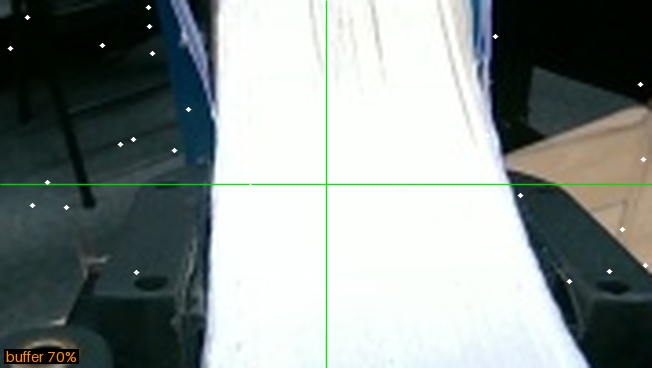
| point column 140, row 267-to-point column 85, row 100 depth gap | 186.7 cm |
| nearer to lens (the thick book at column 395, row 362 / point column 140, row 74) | the thick book at column 395, row 362 |
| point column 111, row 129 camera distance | 186.3 cm |
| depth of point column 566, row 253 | 9.0 cm |
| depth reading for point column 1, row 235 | 152.9 cm |
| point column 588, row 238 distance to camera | 9.5 cm |
